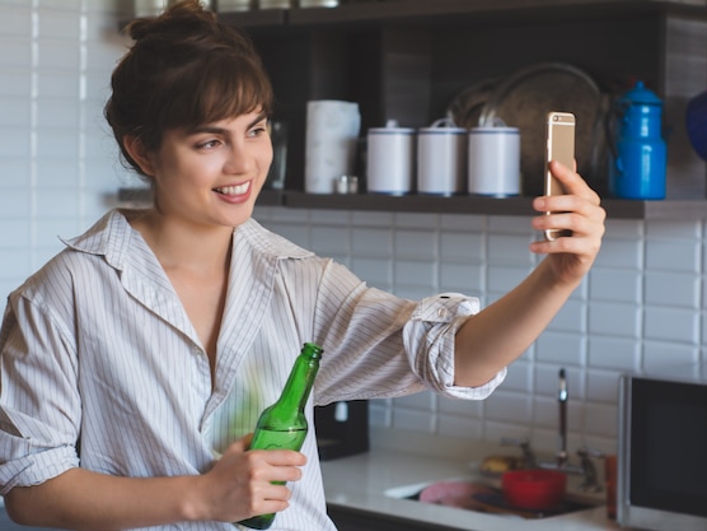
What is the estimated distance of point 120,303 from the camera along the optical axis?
63.9 inches

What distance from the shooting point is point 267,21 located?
9.96 feet

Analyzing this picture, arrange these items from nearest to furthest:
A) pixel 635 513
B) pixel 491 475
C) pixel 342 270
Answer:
pixel 342 270 < pixel 635 513 < pixel 491 475

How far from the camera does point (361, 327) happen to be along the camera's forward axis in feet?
5.53

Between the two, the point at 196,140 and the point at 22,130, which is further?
the point at 22,130

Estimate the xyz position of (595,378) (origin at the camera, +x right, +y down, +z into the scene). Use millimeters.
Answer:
(567, 265, 2978)

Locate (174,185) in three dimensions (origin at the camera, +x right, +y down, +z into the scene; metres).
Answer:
(-0.22, -0.10, 1.59)

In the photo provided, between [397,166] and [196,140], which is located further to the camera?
[397,166]

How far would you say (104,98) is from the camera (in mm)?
3355

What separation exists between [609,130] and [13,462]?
1562 millimetres

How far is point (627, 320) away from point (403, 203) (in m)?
0.58

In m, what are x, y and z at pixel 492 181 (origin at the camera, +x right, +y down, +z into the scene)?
(0.30, -0.18, 2.71)

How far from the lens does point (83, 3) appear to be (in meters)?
3.42

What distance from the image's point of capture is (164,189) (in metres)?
1.62

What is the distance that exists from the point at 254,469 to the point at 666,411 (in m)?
1.27

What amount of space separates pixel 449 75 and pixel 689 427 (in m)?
1.10

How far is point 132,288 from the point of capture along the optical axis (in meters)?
1.63

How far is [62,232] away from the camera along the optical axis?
3.42m

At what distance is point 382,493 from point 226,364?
51.7 inches

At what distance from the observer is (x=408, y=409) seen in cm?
332

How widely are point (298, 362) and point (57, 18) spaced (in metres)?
2.09

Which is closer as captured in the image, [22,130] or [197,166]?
[197,166]

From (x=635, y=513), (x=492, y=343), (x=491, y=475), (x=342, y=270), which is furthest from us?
(x=491, y=475)
